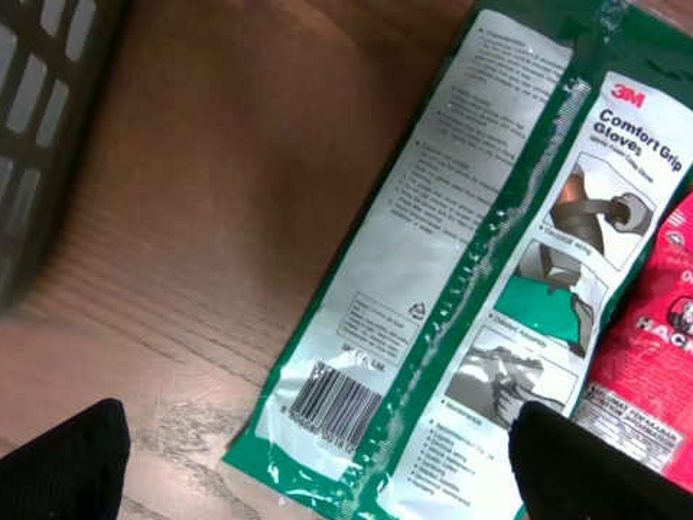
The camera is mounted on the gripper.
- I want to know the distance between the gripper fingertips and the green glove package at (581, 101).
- 21.6 cm
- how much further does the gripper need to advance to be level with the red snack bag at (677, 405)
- 9.0 cm
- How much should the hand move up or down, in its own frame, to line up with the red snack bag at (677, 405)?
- down: 7.9 cm
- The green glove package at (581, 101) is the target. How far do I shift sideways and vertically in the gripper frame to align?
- right: 13.0 cm, up: 4.2 cm
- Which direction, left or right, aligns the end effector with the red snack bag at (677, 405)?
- right
